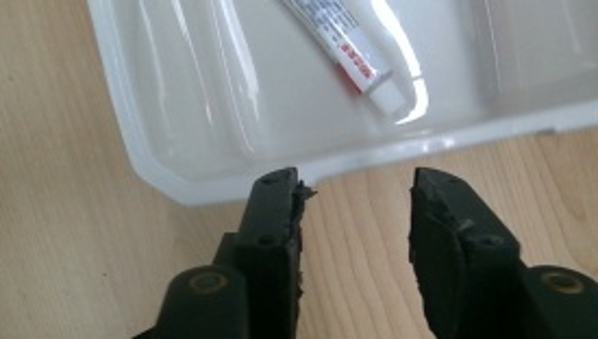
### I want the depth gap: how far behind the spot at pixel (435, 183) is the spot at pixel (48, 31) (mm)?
171 millimeters

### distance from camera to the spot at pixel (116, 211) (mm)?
271 millimeters

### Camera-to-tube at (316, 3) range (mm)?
257 millimeters

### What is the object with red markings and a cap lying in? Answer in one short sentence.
It is lying in a white plastic tray.

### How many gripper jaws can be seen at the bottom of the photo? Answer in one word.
Two

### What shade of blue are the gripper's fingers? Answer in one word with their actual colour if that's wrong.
Black

